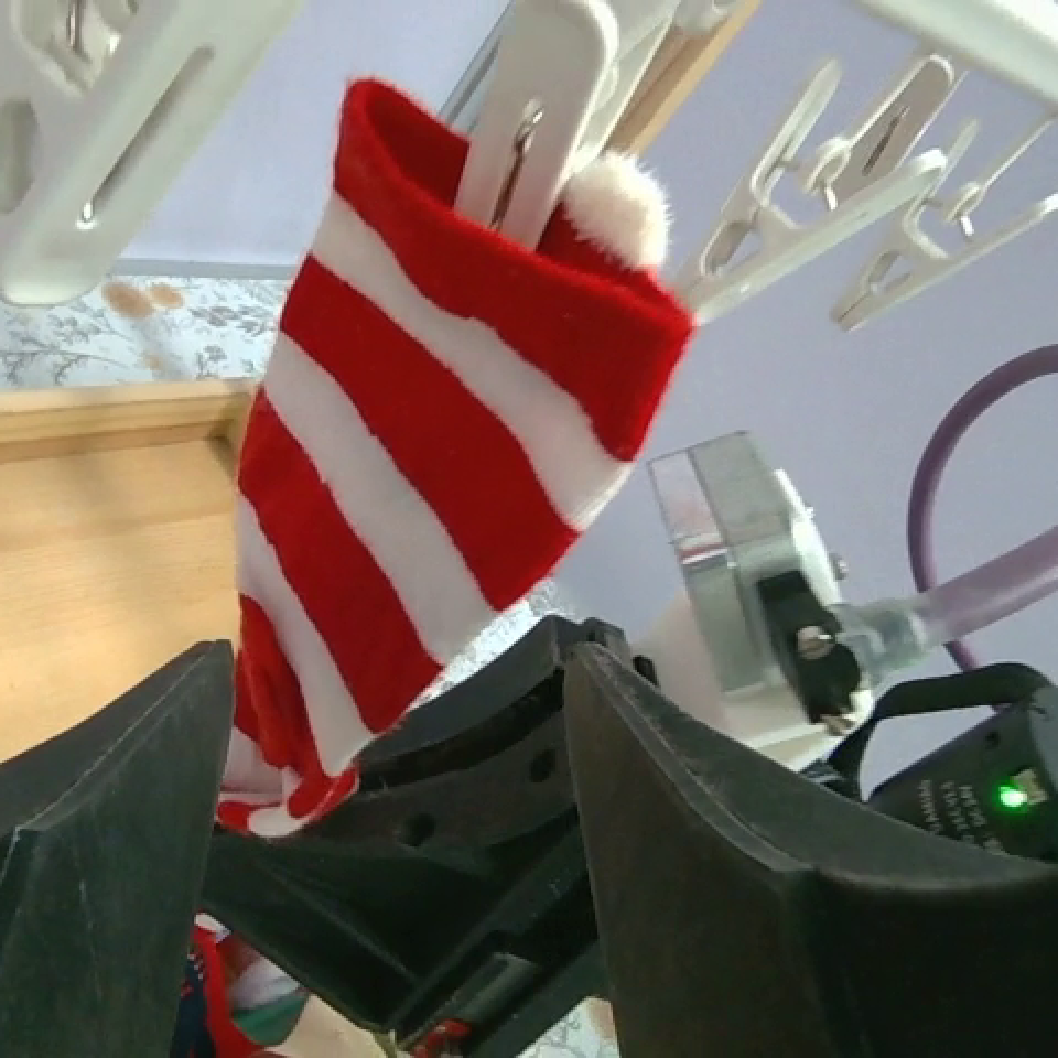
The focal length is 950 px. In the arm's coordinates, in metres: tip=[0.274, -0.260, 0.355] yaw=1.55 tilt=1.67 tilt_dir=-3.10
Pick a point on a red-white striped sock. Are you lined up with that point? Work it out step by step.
Red-white striped sock: at (477, 353)
Going straight down, the gripper lands: below the picture
Gap right in the picture ≈ -0.010 m
Gap up in the picture ≈ 0.029 m
Picture right, in the arm's axes = (cos(yaw), sin(yaw)) = (cos(1.55), sin(1.55)) = (0.021, 1.000)
Picture up, in the arm's axes = (-sin(yaw), cos(yaw)) = (-1.000, 0.021)
Move = gap right × picture right + gap up × picture up = -0.010 × (0.021, 1.000) + 0.029 × (-1.000, 0.021) = (-0.029, -0.009) m
Target = tip + move = (0.274, -0.260) + (-0.029, -0.009) = (0.245, -0.269) m
Distance to move = √((-0.029)² + (-0.009)²) = 0.030 m
Lined up (within 0.02 m)? 0.030 ≥ 0.02, so no
